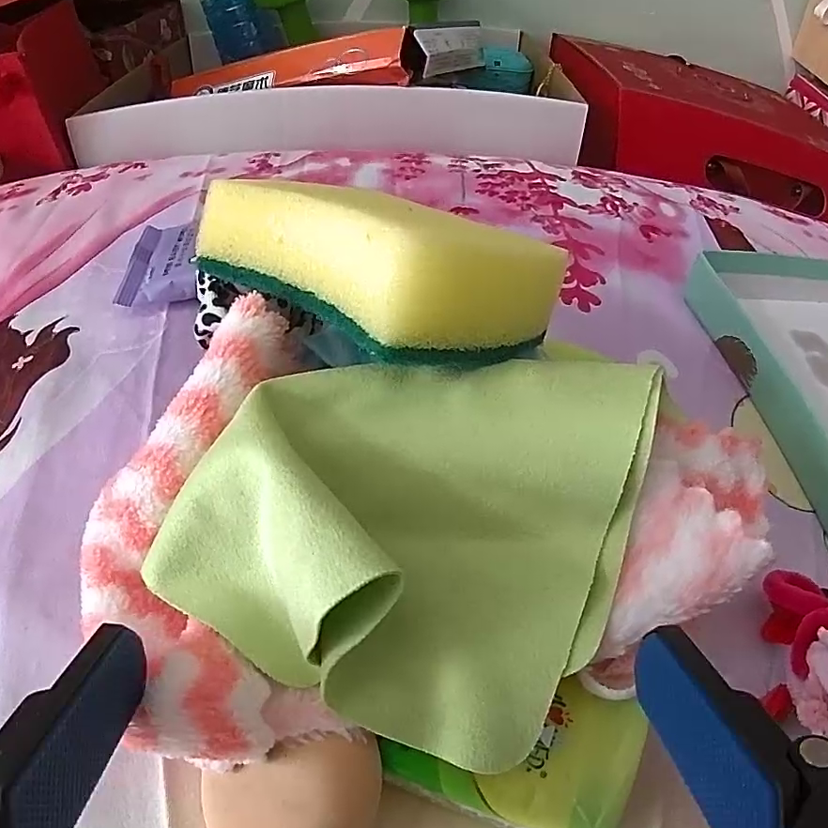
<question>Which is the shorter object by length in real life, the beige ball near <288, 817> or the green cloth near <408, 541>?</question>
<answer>the beige ball</answer>
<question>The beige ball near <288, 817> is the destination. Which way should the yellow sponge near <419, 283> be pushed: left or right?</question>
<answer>left</answer>
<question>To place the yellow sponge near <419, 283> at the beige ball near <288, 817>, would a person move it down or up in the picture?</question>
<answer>down</answer>
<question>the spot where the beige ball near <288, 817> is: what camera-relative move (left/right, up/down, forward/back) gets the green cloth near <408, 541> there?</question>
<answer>0.025 meters left, then 0.057 meters down, then 0.023 meters back</answer>
